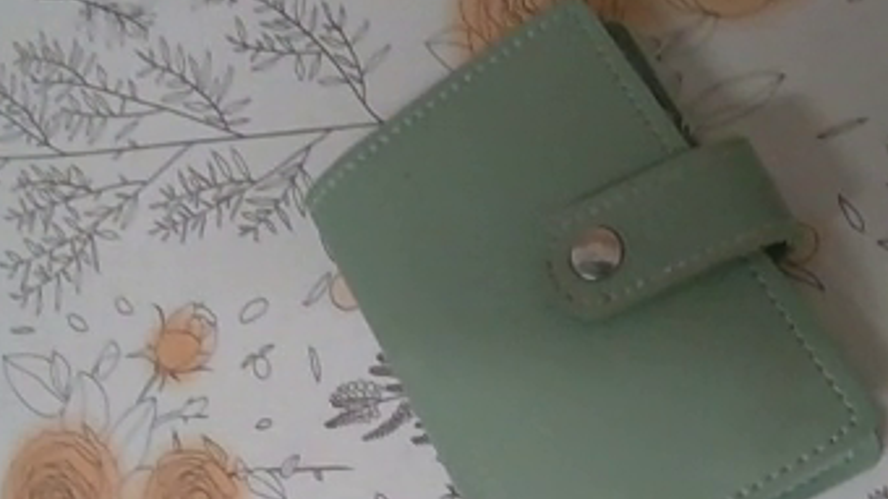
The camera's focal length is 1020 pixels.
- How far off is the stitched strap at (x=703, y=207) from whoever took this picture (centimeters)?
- 18.1 centimeters
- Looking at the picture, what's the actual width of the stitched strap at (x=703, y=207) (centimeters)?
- 2.1 centimeters
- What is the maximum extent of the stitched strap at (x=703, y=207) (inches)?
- 1.7 inches
